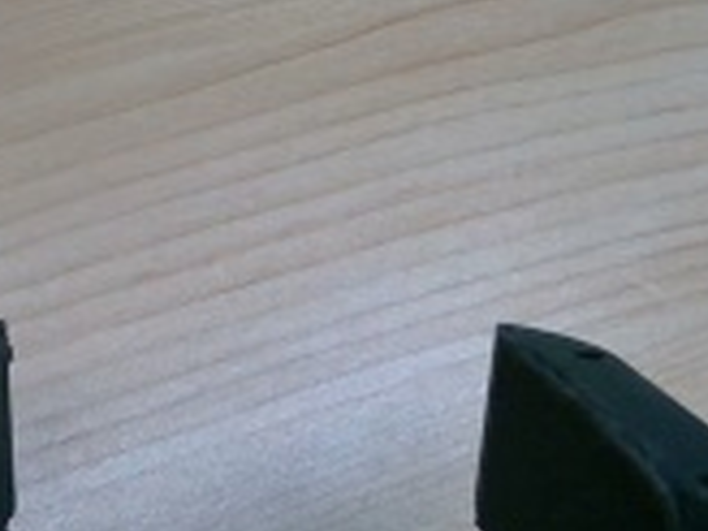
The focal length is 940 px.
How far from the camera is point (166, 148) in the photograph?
160mm

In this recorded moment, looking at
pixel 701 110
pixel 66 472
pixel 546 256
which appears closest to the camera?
pixel 66 472

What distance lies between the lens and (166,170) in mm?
157

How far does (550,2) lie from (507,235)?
7.2 centimetres

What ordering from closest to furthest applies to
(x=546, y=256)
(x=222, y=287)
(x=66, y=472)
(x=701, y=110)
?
(x=66, y=472) → (x=222, y=287) → (x=546, y=256) → (x=701, y=110)

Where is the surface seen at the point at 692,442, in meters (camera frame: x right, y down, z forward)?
(0.026, 0.014, 0.080)

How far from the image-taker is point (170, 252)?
0.477 ft

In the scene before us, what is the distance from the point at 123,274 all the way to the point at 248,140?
0.04 m

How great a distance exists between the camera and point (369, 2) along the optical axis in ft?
0.66

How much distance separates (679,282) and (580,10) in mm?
73

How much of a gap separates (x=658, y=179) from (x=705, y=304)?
0.092 feet

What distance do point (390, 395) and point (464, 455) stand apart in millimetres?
13

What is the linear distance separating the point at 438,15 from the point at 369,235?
0.07 m

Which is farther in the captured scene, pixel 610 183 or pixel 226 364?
pixel 610 183

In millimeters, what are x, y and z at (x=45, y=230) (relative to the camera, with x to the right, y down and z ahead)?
(-48, -6, 142)

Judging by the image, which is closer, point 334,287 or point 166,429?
point 166,429

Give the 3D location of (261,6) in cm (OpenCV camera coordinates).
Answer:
(-1.9, -5.2, 19.2)

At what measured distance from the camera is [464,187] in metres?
0.17

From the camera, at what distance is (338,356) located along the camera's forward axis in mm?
140

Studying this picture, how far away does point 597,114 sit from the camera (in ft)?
0.63

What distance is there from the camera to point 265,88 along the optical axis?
0.577 ft

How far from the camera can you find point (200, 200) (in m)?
0.15

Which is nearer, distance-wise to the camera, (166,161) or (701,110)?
(166,161)
